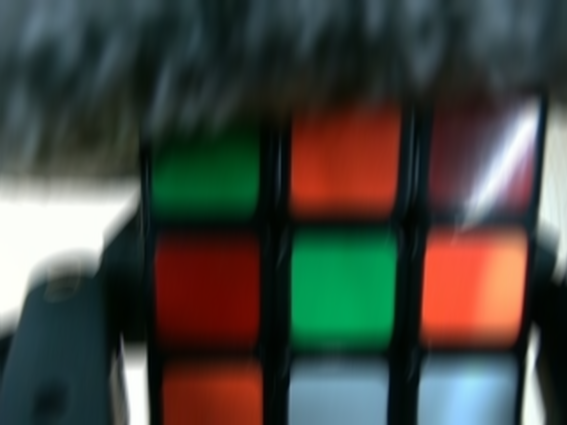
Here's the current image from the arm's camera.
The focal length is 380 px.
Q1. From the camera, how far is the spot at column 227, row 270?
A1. Roughly 0.067 m

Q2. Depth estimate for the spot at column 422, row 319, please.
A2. Roughly 0.067 m

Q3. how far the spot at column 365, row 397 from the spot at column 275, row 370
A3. Roughly 0.017 m

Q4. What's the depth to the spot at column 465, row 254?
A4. Roughly 0.065 m

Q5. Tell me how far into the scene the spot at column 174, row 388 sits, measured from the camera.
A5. Roughly 0.070 m

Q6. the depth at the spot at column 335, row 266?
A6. Roughly 0.066 m

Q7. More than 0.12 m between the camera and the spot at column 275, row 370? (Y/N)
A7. N

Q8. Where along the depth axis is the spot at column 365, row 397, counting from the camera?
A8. Roughly 0.069 m

